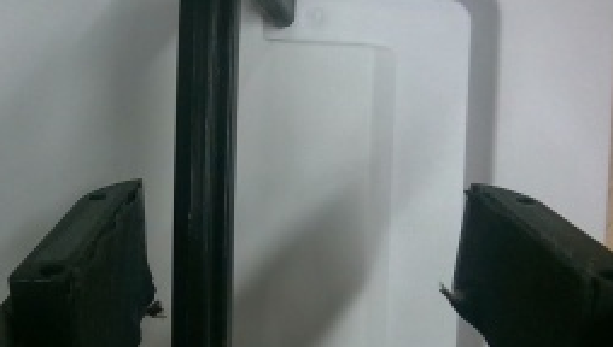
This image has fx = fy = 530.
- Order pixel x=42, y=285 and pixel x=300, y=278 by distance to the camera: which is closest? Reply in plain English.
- Looks like pixel x=42, y=285.
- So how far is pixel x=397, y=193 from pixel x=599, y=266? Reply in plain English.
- About 74 millimetres.
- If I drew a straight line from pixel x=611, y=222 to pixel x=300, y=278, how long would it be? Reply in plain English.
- About 104 millimetres.
